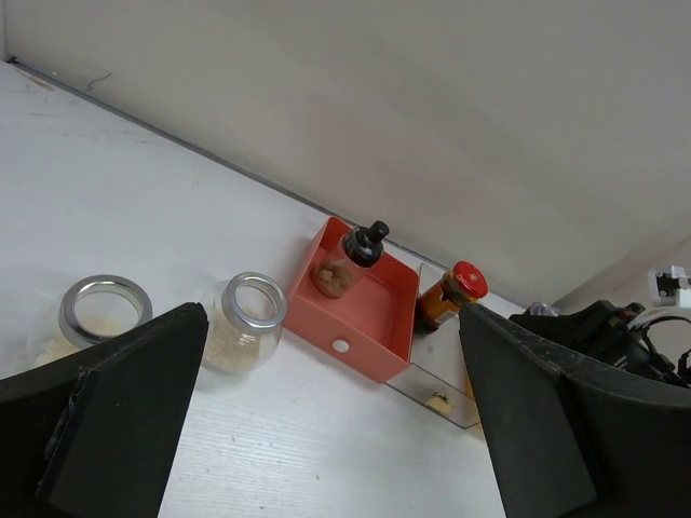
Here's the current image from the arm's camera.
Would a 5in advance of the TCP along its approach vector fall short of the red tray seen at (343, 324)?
Yes.

